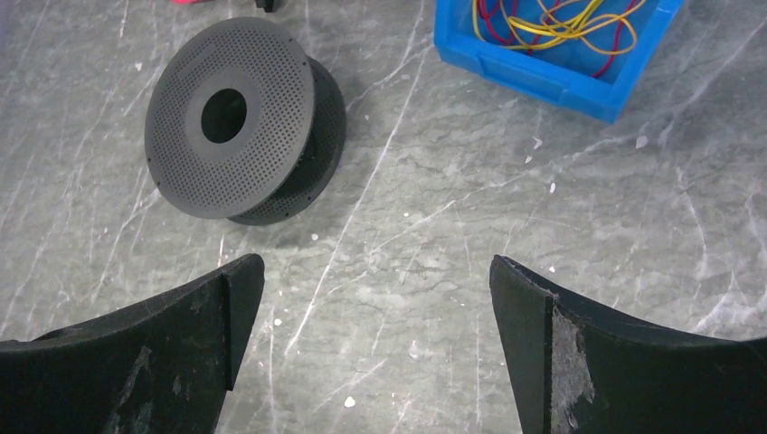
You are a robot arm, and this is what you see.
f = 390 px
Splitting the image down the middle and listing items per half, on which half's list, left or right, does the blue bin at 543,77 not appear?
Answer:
left
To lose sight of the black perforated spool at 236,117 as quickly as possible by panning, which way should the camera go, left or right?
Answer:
right
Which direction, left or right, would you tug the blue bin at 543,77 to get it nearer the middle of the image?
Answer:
left
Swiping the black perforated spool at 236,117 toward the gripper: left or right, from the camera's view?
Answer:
right
